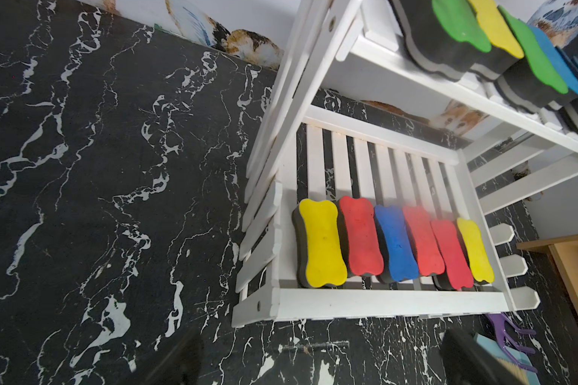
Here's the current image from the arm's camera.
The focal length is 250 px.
Prompt: Need depth of the yellow eraser at (480, 268) from the camera. I need it in inches.
Response: 11

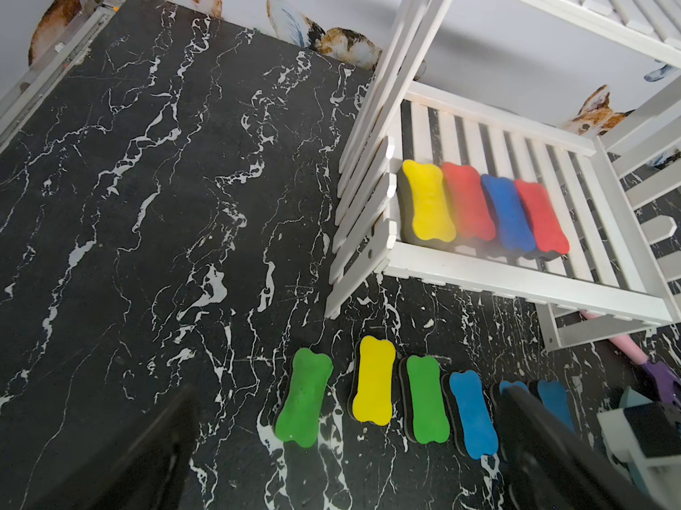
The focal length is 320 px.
Prompt: Need depth of the yellow eraser at (370, 406) from the camera. I need it in inches.
Response: 12

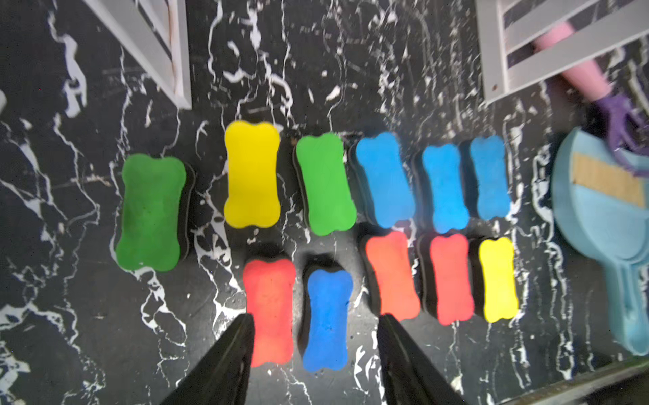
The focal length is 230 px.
Prompt: Need depth of the yellow-topped bone-shaped eraser at (251, 141) from the camera. I need it in inches.
Response: 6

